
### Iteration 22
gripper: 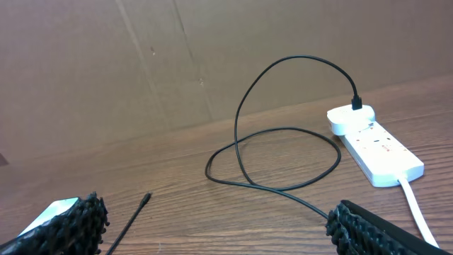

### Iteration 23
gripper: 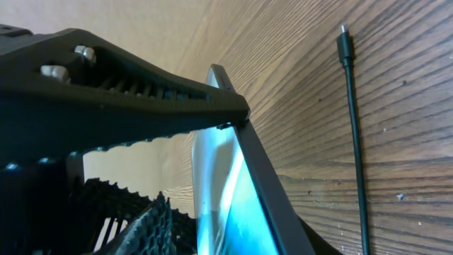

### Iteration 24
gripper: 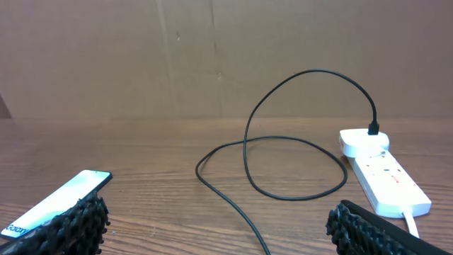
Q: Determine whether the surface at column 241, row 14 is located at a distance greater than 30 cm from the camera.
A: Yep.
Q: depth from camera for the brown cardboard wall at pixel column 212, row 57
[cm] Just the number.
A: 60.0
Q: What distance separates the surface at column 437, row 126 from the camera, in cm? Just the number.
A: 49.1
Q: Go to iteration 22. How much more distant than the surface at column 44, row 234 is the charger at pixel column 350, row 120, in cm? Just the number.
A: 30.7
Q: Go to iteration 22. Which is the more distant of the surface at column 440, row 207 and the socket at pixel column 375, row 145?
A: socket at pixel column 375, row 145
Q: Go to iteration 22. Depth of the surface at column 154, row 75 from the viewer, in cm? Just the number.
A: 63.0
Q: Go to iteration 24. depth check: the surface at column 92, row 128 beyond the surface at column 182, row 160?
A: Yep.
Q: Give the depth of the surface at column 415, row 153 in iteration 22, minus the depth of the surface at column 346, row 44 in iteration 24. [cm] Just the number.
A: -18.3
